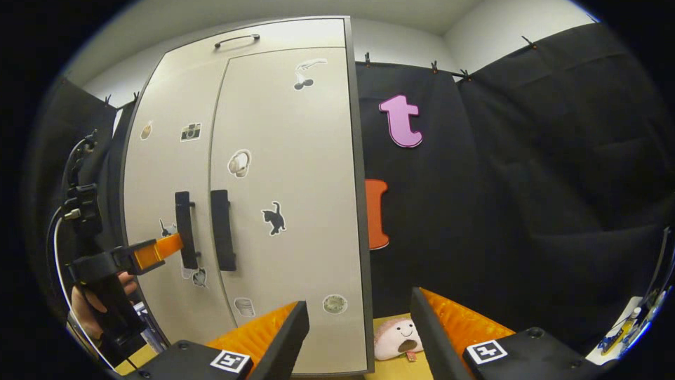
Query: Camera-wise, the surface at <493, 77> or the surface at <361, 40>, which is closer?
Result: The surface at <493, 77>.
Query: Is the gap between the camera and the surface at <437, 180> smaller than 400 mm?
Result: Nope.
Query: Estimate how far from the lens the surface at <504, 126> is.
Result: Approximately 791 mm.
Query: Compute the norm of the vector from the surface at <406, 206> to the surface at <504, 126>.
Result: Approximately 655 mm.
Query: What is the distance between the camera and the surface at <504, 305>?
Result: Approximately 721 mm.
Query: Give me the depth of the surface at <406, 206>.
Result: Approximately 951 mm.
